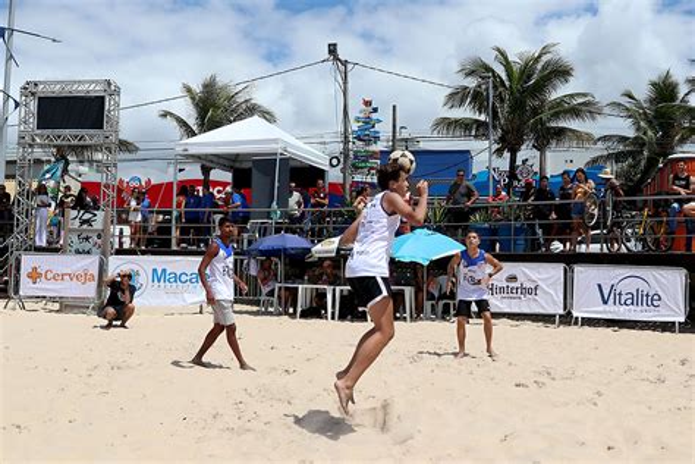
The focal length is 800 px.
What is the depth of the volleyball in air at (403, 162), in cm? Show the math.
Edge pixels: (391, 153), (415, 168)
Actual span ≈ 21.2 cm
Span in pixels = √((415 - 391)² + (168 - 153)²) = 28 px
Distance from the camera = focal length × actual span / span in pixels = 800 × 21.2 / 28 = 605.7 cm
